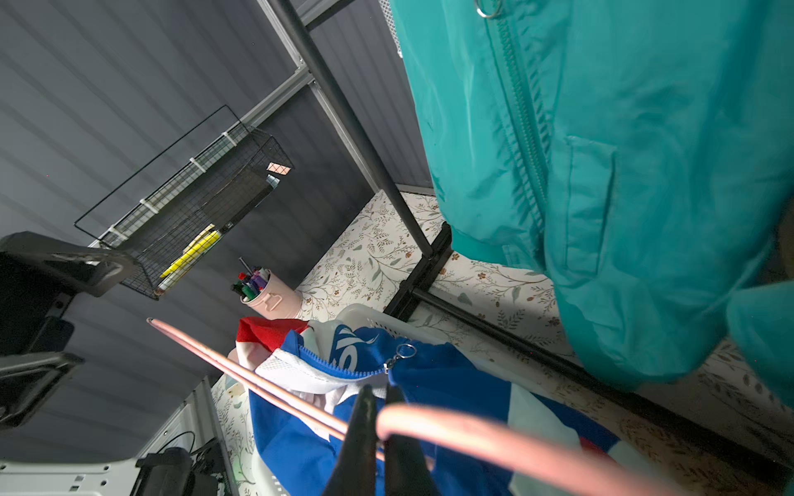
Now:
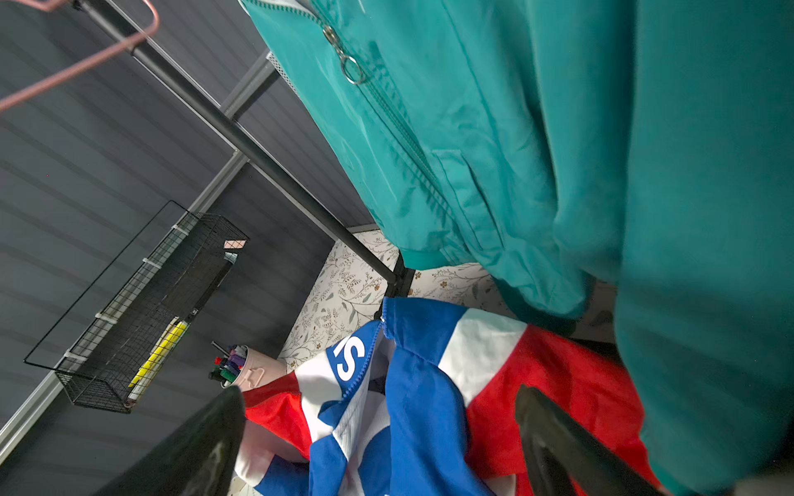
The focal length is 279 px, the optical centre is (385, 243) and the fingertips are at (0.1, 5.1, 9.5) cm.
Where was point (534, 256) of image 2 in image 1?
[639, 303]
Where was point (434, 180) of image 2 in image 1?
[533, 169]
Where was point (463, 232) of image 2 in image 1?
[550, 242]
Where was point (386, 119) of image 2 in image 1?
[506, 76]
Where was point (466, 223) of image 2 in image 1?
[563, 235]
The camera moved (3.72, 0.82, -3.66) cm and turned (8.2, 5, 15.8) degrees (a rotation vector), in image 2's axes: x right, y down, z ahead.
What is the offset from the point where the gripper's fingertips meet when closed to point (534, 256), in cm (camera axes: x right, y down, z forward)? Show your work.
Match in image 1: (639, 303)
Lens distortion: small
Corrected for the turn = (639, 303) rotated by (-8.2, -5, -15.8) degrees = (614, 274)
Parallax in x = 614 - 534 = 80 px
Pixels from centre = 614 - 385 = 229 px
Depth = (focal length * move right - pixels from centre * move ahead) / parallax = (279 * 3.72 - 229 * (-3.66)) / 80 = (1037.88 - (-838.14)) / 80 = 1876.02 / 80 = 23.5 cm
Right of the camera = (x - centre x) * depth / focal length = (534 - 385) * 23.5 / 279 = 12.6 cm
Down from the camera = (y - centre y) * depth / focal length = (256 - 243) * 23.5 / 279 = 1.1 cm
From the fingertips = (right, down, depth) - fingertips = (12.6, 1.1, 23.5) - (0.1, 5.1, 9.5) = (12.5, -4.0, 14.0) cm
Between the fingers? no
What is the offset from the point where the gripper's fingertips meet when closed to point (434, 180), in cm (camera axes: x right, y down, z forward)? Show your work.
Match in image 1: (533, 169)
Lens distortion: small
Corrected for the turn = (533, 169) rotated by (-8.2, -5, -15.8) degrees = (481, 181)
Parallax in x = 481 - 434 = 47 px
Pixels from centre = 481 - 385 = 96 px
Depth = (focal length * move right - pixels from centre * move ahead) / parallax = (279 * 3.72 - 96 * (-3.66)) / 47 = (1037.88 - (-351.36)) / 47 = 1389.24 / 47 = 29.6 cm
Right of the camera: about 5.2 cm
Down from the camera: about -6.3 cm
From the fingertips = (right, down, depth) - fingertips = (5.2, -6.3, 29.6) - (0.1, 5.1, 9.5) = (5.1, -11.4, 20.1) cm
Between the fingers? no
